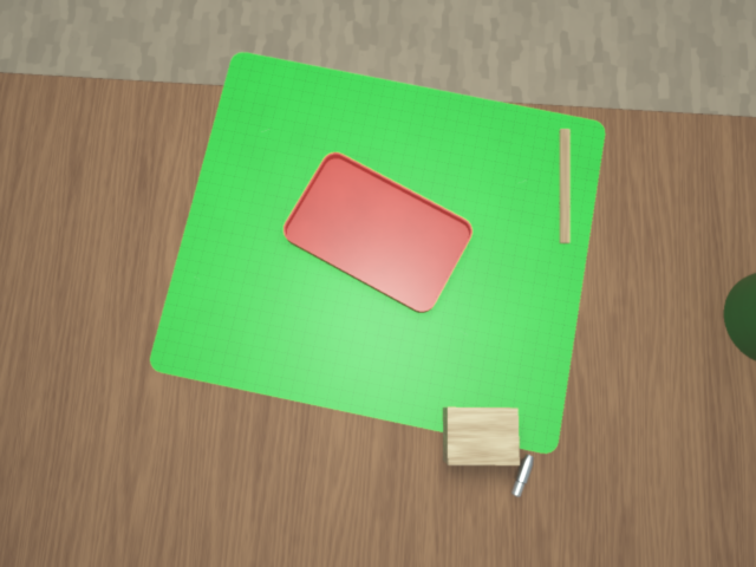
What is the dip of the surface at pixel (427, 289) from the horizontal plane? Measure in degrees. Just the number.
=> 0
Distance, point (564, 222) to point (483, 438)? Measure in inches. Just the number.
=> 9.0
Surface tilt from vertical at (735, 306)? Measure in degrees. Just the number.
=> 1
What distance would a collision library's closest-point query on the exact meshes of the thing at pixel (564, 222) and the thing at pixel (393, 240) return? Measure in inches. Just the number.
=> 3.5
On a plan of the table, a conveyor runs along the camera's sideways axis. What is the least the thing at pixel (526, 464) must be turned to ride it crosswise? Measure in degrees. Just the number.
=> 21
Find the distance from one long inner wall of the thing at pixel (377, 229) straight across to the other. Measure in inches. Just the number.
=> 3.9
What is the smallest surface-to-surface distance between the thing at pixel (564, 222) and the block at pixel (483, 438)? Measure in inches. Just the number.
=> 6.7
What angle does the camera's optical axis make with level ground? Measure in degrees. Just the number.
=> 79
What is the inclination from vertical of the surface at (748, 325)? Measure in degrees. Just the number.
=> 1
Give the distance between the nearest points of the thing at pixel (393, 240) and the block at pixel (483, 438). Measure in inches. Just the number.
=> 3.6
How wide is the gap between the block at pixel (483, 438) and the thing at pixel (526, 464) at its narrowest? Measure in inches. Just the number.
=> 0.3
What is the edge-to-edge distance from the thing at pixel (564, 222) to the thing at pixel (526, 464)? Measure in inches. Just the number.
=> 8.1
